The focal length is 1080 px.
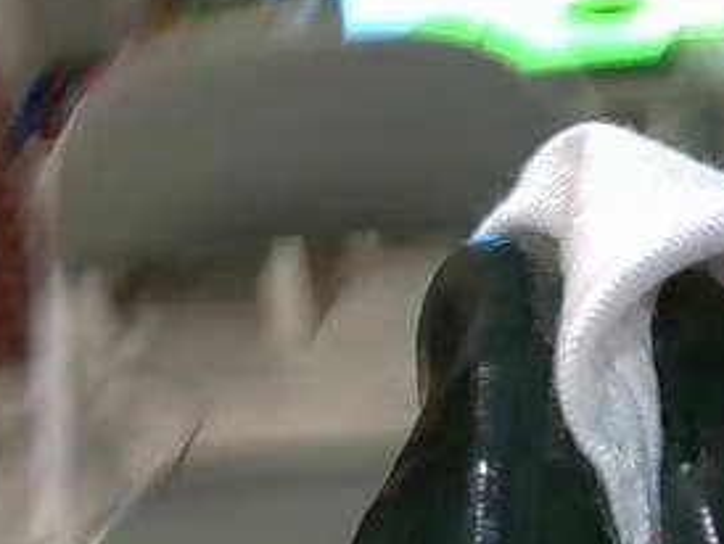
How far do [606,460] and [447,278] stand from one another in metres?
0.02

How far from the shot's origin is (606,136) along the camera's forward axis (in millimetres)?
94

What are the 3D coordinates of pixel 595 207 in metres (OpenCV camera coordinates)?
(0.018, -0.005, 0.080)

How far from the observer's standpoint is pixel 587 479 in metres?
0.06

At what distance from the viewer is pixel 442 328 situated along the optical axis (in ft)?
0.26

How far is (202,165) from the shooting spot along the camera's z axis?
86.2cm

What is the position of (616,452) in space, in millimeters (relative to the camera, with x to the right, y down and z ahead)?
(16, 11, 65)

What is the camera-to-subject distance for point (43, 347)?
87.7 centimetres

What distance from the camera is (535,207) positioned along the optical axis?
0.306ft

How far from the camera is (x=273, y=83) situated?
851 mm

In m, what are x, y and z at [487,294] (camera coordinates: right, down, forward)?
(0.009, 0.002, 0.076)

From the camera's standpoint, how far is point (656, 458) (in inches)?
2.56

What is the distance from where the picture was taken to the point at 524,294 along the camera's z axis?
0.08m
